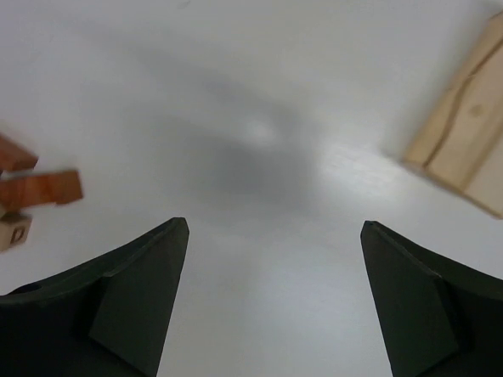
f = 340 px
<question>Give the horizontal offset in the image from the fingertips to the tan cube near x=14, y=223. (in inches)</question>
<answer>left by 9.7in</answer>
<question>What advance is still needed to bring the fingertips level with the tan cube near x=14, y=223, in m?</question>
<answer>0.096m</answer>
